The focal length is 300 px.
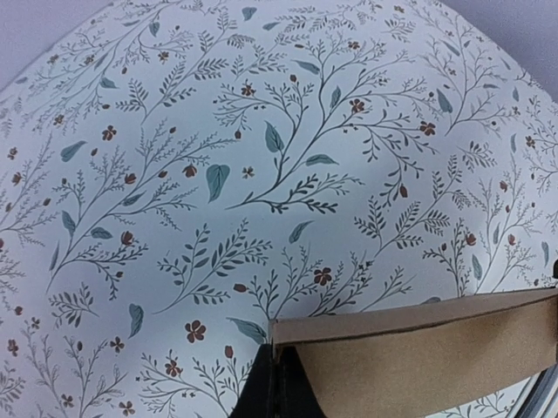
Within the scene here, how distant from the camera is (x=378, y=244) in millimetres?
227

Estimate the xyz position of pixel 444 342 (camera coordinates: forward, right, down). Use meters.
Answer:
(0.115, 0.079, 0.066)

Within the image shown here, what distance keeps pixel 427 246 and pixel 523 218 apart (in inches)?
5.29

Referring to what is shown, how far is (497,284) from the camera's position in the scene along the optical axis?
0.712ft

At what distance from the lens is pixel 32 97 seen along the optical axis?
0.895 feet

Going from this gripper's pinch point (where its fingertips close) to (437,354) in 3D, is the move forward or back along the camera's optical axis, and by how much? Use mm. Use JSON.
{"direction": "forward", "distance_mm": 21}

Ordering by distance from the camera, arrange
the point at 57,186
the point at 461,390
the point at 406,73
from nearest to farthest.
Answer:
1. the point at 461,390
2. the point at 57,186
3. the point at 406,73

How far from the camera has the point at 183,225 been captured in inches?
8.99

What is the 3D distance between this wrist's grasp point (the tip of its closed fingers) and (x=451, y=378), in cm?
9.2

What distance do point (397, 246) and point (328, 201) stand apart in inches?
2.67

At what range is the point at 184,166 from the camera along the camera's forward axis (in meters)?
0.244

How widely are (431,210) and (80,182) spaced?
32.1 centimetres

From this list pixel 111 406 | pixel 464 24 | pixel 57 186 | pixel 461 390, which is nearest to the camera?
pixel 461 390

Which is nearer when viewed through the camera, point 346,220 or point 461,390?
point 461,390

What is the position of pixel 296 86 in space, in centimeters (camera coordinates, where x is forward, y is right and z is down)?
(27.4, 2.0, -11.5)

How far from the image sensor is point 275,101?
268mm

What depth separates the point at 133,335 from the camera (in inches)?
7.83

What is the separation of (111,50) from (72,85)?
6.4 cm

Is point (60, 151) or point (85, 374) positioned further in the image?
point (60, 151)

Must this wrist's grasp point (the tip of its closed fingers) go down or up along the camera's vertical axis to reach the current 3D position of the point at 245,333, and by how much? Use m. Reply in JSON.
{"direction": "down", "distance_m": 0.043}

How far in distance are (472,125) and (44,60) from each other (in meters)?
0.553

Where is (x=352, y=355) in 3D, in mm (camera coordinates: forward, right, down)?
(112, 32, 64)

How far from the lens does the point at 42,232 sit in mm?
221

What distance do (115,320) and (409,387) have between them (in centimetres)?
21.1

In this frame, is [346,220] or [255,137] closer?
[346,220]

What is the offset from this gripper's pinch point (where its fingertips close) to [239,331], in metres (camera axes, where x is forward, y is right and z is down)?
(0.112, -0.028, 0.041)

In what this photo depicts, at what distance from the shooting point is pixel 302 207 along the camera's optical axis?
23.6cm
